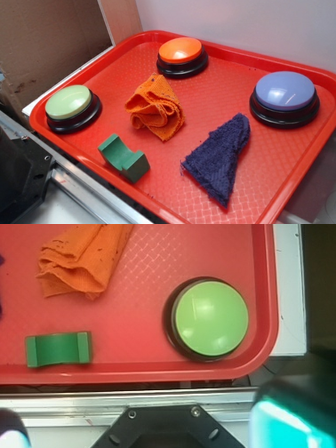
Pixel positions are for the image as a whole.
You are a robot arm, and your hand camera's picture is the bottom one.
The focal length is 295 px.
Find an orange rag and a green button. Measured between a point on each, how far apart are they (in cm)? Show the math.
Orange rag: at (84, 253), depth ≈ 26.2 cm
Green button: at (208, 318), depth ≈ 27.3 cm
Offset in the image plane ≈ 12.7 cm
Depth offset = 27.3 - 26.2 = 1.1 cm
Distance = √(offset in the image plane² + depth offset²) = √(12.7² + 1.1²) = 12.7 cm
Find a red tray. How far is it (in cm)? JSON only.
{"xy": [263, 238], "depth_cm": 30.6}
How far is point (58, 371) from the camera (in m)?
0.290
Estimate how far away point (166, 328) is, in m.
0.293
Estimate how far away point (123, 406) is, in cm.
28.5
